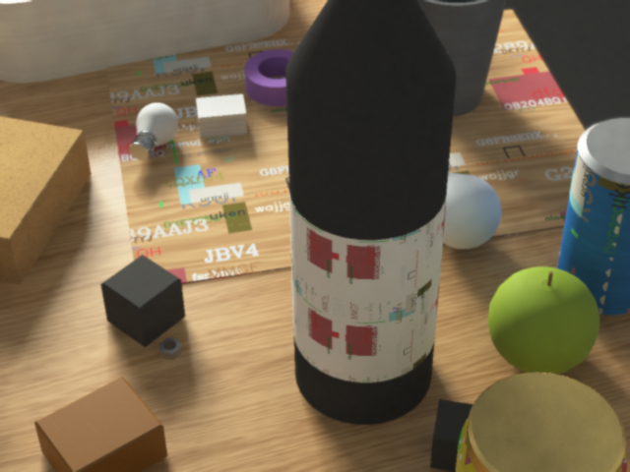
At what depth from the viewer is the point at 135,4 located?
1.02 metres

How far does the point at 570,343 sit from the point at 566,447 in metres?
0.13

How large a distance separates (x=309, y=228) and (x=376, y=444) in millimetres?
159

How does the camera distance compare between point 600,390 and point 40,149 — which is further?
point 40,149

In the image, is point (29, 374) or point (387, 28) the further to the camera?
point (29, 374)

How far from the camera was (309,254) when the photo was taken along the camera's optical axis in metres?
0.69

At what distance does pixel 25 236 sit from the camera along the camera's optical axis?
85.0 cm

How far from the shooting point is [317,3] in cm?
112.3

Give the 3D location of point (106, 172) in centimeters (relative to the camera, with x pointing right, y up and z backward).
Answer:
(-15.9, 4.9, -94.7)

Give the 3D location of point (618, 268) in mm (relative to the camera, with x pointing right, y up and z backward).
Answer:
(195, -21, -795)

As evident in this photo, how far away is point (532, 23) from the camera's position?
272.5cm

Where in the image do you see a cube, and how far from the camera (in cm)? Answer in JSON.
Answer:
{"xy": [143, 300], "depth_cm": 79.2}

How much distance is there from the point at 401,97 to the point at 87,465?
0.921 feet

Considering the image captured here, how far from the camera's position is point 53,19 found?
1.00m

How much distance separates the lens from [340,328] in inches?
27.92

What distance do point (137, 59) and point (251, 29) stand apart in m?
0.10

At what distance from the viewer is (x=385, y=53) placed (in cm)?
59.8

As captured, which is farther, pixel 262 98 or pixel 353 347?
pixel 262 98
